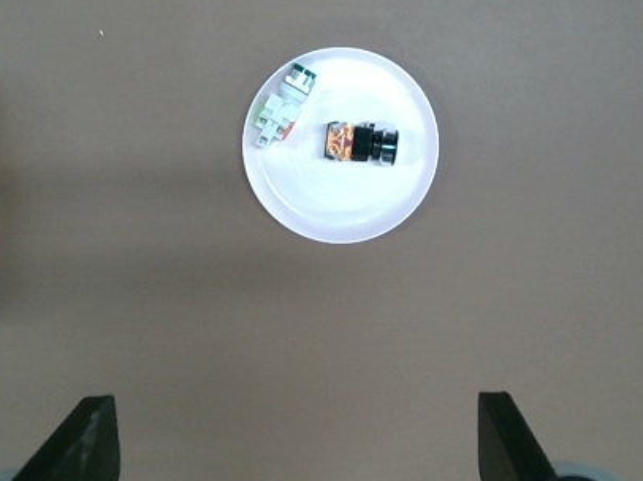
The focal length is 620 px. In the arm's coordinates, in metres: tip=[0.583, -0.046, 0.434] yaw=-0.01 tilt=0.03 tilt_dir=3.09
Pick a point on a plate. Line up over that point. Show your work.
Plate: at (336, 203)
Going straight down, the gripper lands at: (336, 193)
Error right in the picture: about -0.001 m
Error up in the picture: about -0.010 m
Picture right, in the arm's axes = (cos(yaw), sin(yaw)) = (cos(-0.01), sin(-0.01)) = (1.000, -0.010)
Picture up, in the arm's axes = (-sin(yaw), cos(yaw)) = (0.010, 1.000)
Move = error right * picture right + error up * picture up = -0.001 * (1.000, -0.010) + (-0.010) * (0.010, 1.000) = (-0.001, -0.010) m
Goal = tip + move = (0.583, -0.046) + (-0.001, -0.010) = (0.582, -0.056) m
Distance to move = sqrt((-0.001)^2 + (-0.010)^2) = 0.010 m
Already lined up (within 0.02 m)? 0.010 < 0.02, so yes
